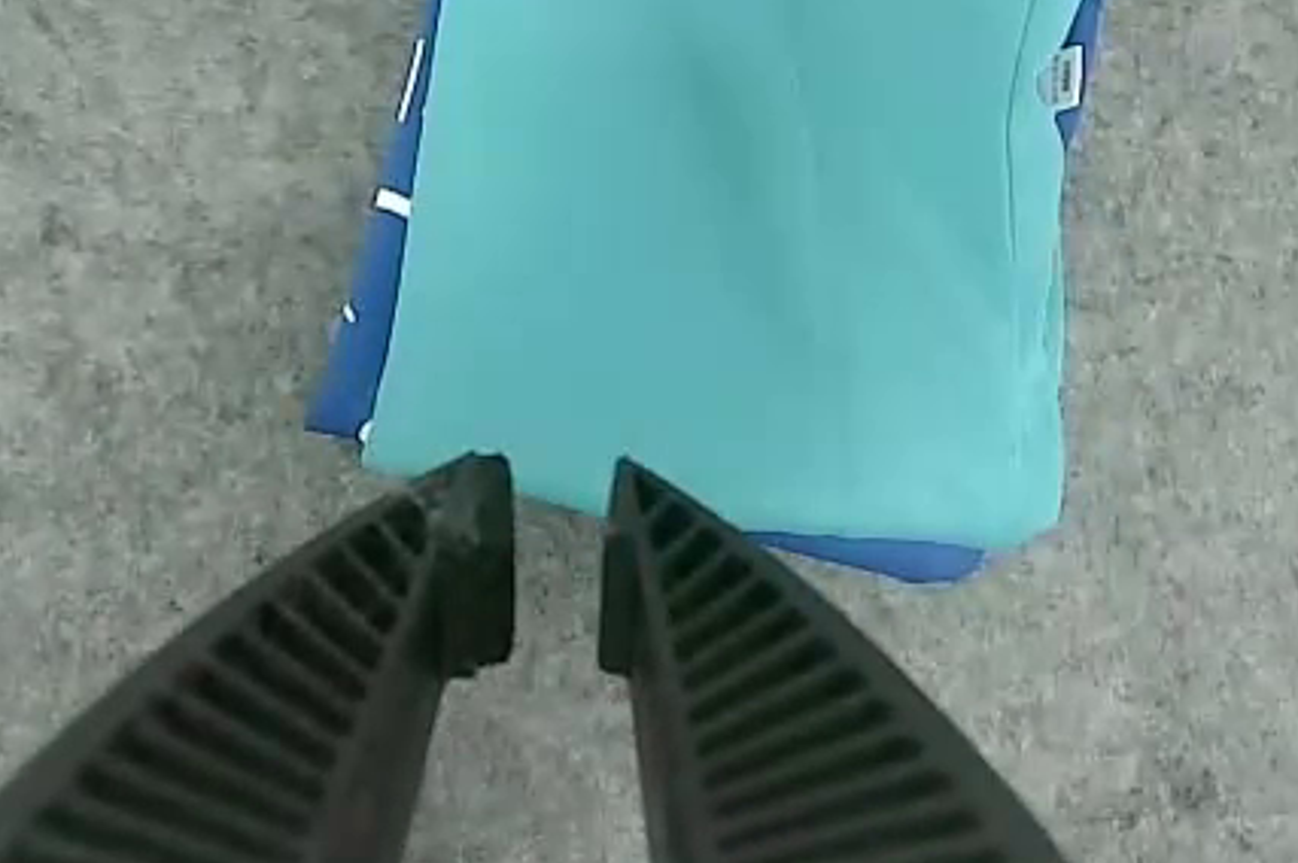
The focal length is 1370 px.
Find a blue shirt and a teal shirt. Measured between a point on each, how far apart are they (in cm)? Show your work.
Blue shirt: pixel (375, 329), depth ≈ 29.0 cm
Teal shirt: pixel (770, 126), depth ≈ 28.8 cm
Gap in the image plane ≈ 9.4 cm
Depth gap = 29.0 - 28.8 = 0.2 cm
Total distance = √(gap in the image plane² + depth gap²) = √(9.4² + 0.2²) = 9.4 cm
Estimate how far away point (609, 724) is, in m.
0.31
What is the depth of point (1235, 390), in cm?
35.7
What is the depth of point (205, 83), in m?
0.30
